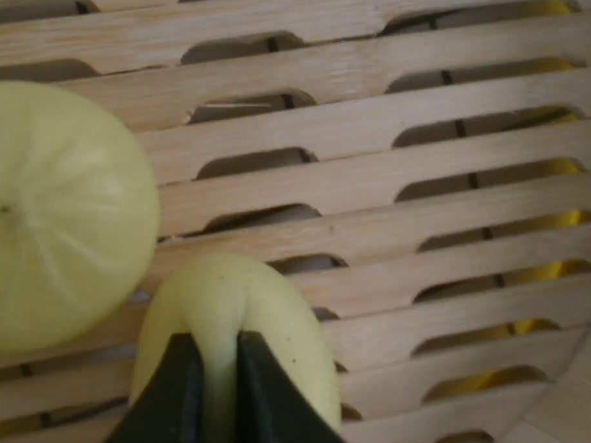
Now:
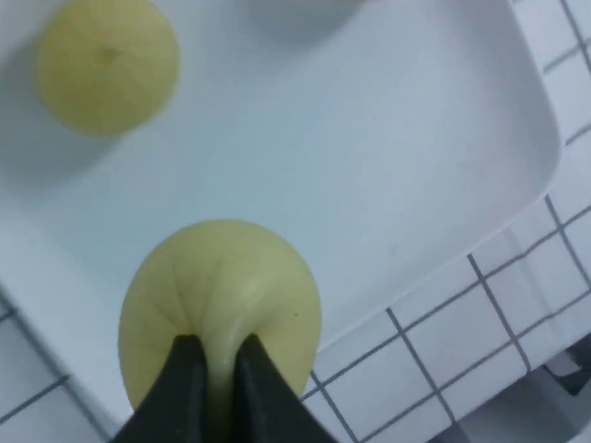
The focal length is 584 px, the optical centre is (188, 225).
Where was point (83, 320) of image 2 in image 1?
out of view
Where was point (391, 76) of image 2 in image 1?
out of view
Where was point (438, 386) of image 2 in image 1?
out of view
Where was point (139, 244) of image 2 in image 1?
out of view
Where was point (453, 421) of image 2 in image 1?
out of view
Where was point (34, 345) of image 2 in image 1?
out of view
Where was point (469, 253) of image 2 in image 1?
out of view
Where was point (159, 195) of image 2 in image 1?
out of view
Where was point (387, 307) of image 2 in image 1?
out of view
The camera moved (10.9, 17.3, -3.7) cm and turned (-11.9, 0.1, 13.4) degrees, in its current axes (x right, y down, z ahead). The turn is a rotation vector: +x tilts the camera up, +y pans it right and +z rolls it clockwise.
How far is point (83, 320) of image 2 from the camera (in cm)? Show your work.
Same point in image 1: out of view, so can't triangulate
Depth ≈ 26.0 cm
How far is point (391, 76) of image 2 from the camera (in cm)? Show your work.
Same point in image 1: out of view, so can't triangulate
Depth ≈ 26.9 cm
